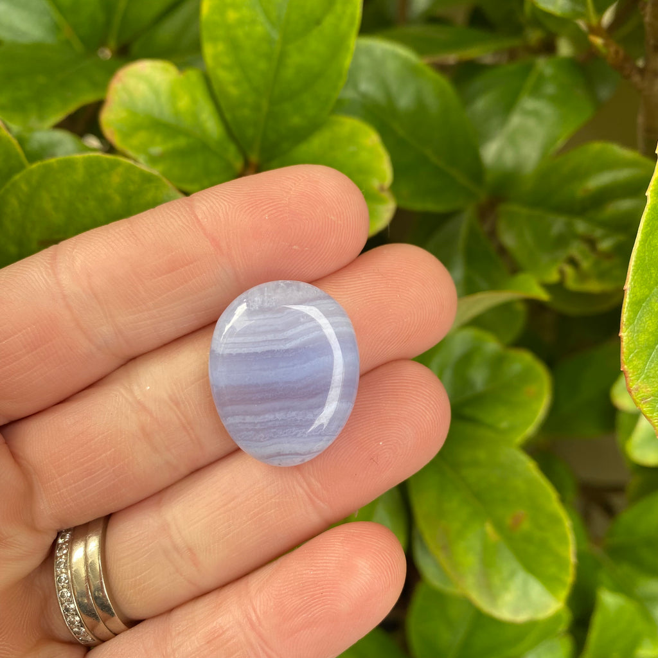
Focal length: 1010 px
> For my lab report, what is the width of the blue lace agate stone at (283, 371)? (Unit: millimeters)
roughly 24 mm
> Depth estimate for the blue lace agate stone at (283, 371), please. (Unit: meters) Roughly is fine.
roughly 0.16 m
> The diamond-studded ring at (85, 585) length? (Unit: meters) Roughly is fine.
roughly 0.02 m
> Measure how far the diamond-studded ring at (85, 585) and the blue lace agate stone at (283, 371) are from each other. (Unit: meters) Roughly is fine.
roughly 0.05 m
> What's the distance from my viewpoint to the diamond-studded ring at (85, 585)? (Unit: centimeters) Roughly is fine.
roughly 17 cm
